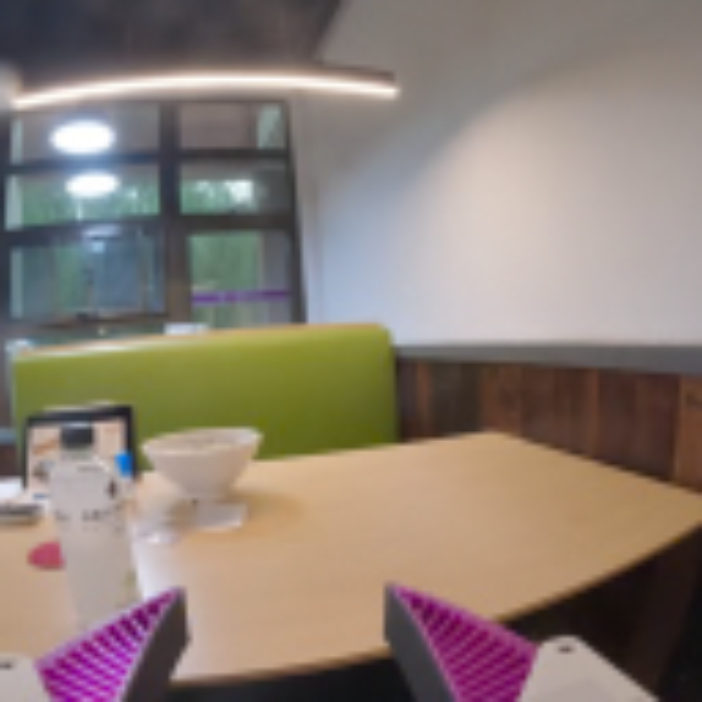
Checking: how far is the spot at (436, 397) from my camera right now? Answer in a sentence.
The picture puts the spot at (436, 397) at a depth of 1.434 meters.
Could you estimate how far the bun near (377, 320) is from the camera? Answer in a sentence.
I can't see the bun here.
The bowl is how far from the camera? Answer in a sentence.
Looking through the camera, the bowl is about 0.694 meters away.
For the spot at (430, 430) and the spot at (649, 446), which is farther from the camera? Answer in a sentence.
Seen from the camera, of the spot at (430, 430) and the spot at (649, 446) the further one is the spot at (430, 430).
Tell me how far into the scene the desk near (441, 534) sits, measured from the camera. Answer in a sentence.
The desk near (441, 534) lies at roughly 0.565 meters from the camera.
